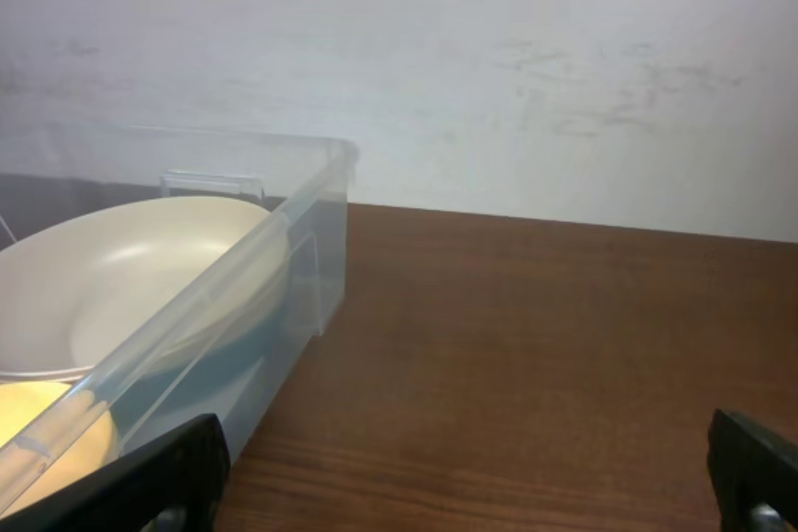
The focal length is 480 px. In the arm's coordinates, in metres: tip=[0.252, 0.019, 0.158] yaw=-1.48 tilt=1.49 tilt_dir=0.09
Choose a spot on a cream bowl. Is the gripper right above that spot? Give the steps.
Cream bowl: pixel (116, 288)
Where the gripper would land: below the picture
Gap right in the picture ≈ -0.264 m
Gap up in the picture ≈ 0.252 m
Picture right, in the arm's axes = (cos(yaw), sin(yaw)) = (cos(-1.48), sin(-1.48)) = (0.091, -0.996)
Picture up, in the arm's axes = (-sin(yaw), cos(yaw)) = (0.996, 0.091)
Move = gap right * picture right + gap up * picture up = -0.264 * (0.091, -0.996) + 0.252 * (0.996, 0.091) = (0.227, 0.286) m
New position = tip + move = (0.252, 0.019) + (0.227, 0.286) = (0.479, 0.305) m
Length of the move = sqrt(0.227^2 + 0.286^2) = 0.365 m
Lined up (within 0.02 m)? 0.365 >= 0.02, so no
